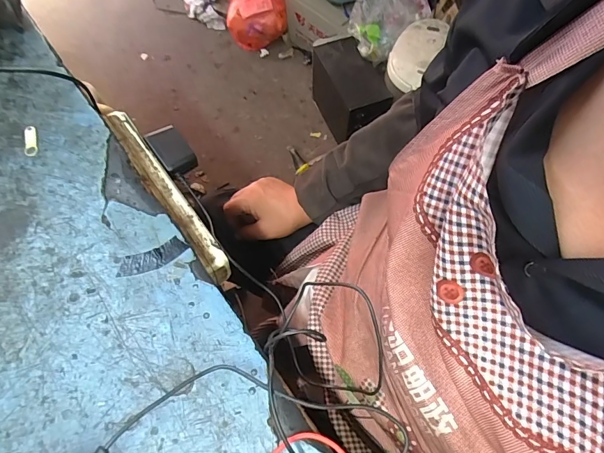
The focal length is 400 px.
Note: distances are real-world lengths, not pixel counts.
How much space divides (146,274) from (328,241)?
0.883ft

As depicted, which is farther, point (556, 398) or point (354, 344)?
point (354, 344)

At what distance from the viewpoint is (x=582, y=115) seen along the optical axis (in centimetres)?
19.1

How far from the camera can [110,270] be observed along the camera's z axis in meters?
0.329

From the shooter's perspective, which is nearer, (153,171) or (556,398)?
(556,398)

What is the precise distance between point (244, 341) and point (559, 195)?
0.230 meters

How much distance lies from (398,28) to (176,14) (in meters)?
1.017

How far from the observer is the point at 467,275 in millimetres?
227

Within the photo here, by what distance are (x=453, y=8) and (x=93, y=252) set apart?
1372 millimetres

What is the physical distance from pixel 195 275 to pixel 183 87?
1.291 metres

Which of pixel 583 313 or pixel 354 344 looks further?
pixel 354 344

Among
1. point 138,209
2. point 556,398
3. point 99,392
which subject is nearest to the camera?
point 556,398

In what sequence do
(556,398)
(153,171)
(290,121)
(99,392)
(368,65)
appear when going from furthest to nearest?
(290,121) > (368,65) > (153,171) > (99,392) > (556,398)

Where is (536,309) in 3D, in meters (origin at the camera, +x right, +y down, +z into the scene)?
(0.128, 0.045, 0.211)

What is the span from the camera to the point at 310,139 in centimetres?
136.1

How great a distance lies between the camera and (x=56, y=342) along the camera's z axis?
0.307m

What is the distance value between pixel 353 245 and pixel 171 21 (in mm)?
1654

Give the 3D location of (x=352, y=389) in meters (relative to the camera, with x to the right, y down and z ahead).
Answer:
(0.045, 0.144, 0.352)

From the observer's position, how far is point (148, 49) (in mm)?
1608

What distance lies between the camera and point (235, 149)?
1.362 metres

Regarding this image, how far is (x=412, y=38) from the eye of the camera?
1.112m

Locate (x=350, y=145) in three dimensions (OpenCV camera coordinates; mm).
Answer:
(67, -111, 532)

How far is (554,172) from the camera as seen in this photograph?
0.205m
